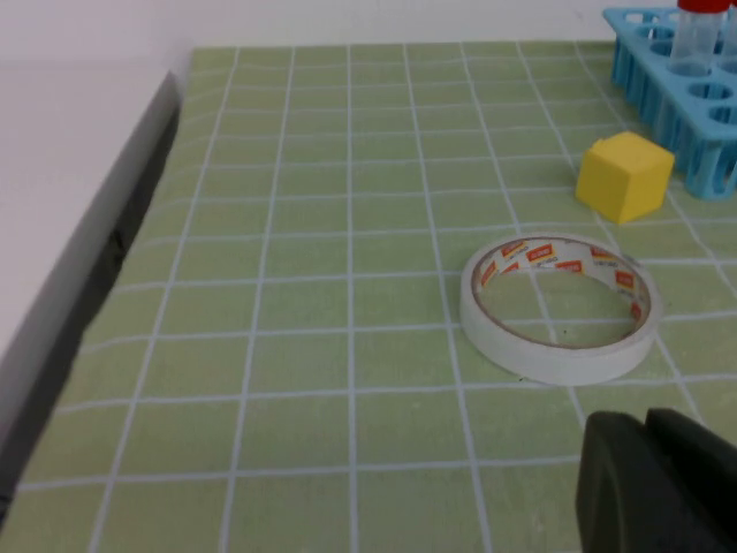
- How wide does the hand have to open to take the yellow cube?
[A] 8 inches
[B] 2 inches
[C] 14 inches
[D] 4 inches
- B
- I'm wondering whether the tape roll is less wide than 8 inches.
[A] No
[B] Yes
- B
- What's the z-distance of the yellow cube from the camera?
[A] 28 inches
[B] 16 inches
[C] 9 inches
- B
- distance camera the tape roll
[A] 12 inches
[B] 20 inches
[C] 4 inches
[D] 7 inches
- A
